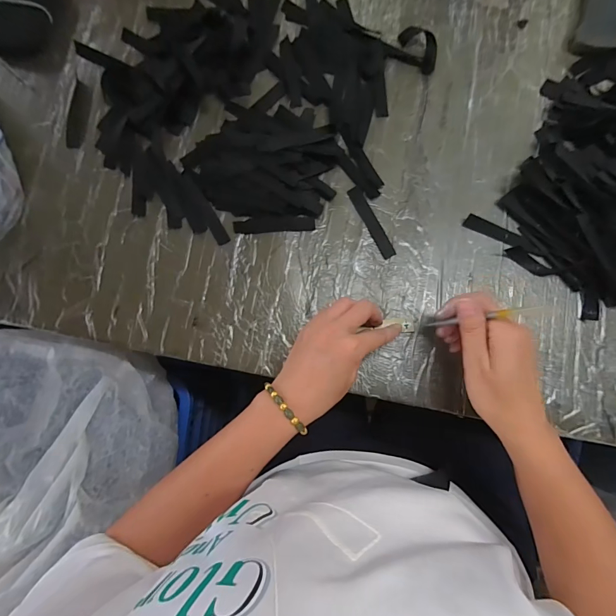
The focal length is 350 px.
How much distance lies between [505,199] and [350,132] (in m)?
0.194

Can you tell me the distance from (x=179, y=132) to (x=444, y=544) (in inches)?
19.24

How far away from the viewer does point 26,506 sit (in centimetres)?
34.3

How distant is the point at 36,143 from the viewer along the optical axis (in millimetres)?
426

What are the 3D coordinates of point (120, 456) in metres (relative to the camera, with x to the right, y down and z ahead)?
(-0.209, 0.166, 0.395)

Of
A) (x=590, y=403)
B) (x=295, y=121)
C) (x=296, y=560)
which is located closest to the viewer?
(x=296, y=560)

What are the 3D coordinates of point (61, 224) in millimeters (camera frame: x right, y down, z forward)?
(-286, -96, 411)

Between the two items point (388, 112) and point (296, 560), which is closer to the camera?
point (296, 560)

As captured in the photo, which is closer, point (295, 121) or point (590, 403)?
point (590, 403)

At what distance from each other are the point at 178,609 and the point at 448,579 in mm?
145

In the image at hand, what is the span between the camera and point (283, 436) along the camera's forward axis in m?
0.319

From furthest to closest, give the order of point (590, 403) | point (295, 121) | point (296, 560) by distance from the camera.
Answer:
point (295, 121), point (590, 403), point (296, 560)

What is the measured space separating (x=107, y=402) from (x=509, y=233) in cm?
49.4

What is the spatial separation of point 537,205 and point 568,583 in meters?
0.350

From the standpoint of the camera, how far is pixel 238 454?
0.318 meters

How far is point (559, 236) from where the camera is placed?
0.383 meters

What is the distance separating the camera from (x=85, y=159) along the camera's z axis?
0.427m

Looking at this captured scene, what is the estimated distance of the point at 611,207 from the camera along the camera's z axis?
1.203 feet

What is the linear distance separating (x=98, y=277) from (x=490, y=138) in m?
0.480

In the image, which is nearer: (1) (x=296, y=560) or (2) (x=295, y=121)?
(1) (x=296, y=560)

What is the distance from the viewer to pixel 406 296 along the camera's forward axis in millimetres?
391

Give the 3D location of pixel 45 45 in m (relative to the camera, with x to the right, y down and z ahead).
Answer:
(-0.329, -0.329, 0.444)

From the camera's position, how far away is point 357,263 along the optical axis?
0.399 meters
